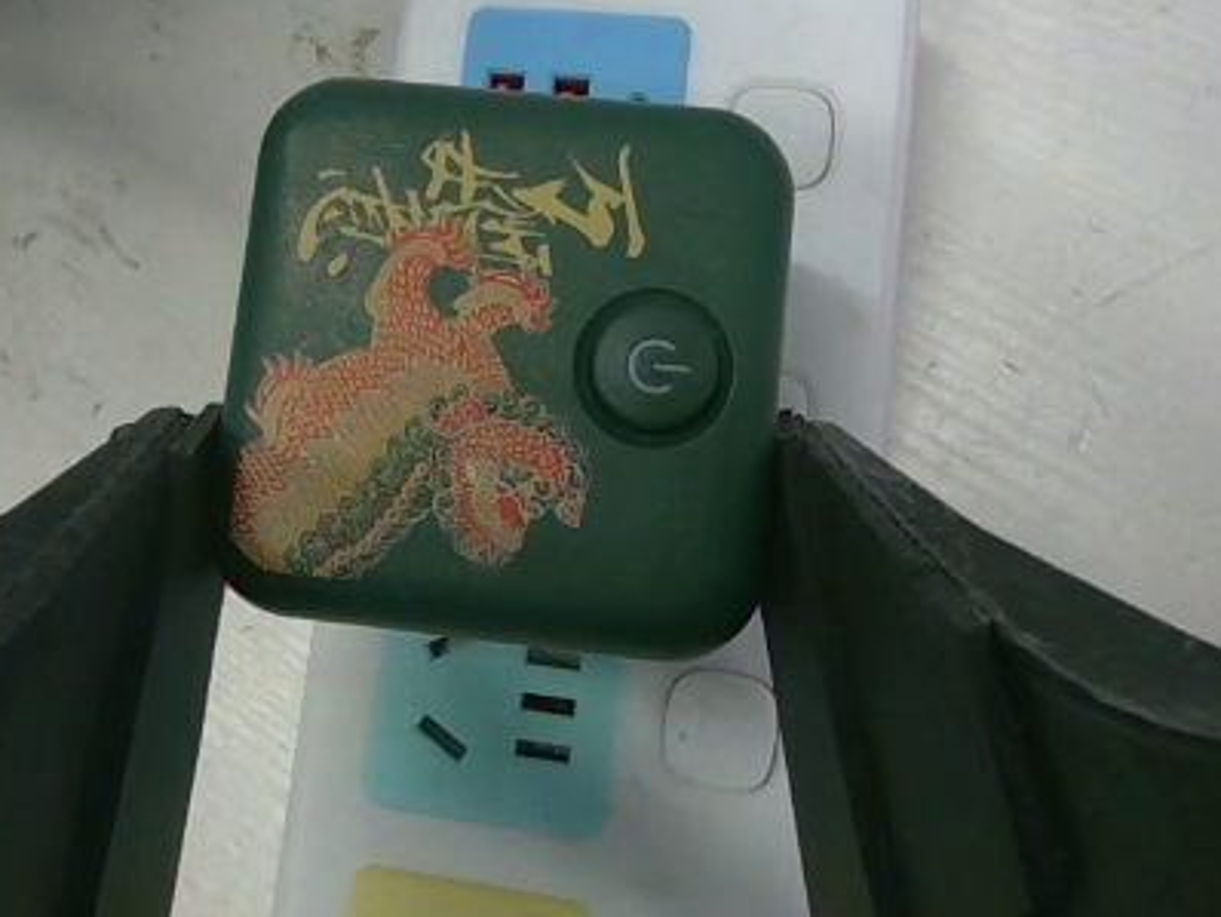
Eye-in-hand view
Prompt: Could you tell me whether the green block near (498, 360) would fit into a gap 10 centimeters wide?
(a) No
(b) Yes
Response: b

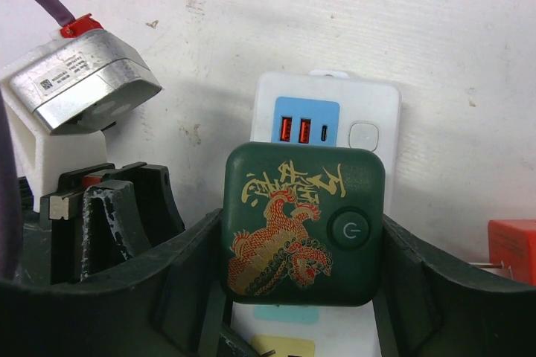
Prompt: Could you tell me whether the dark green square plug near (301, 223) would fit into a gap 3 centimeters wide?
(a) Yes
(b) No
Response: b

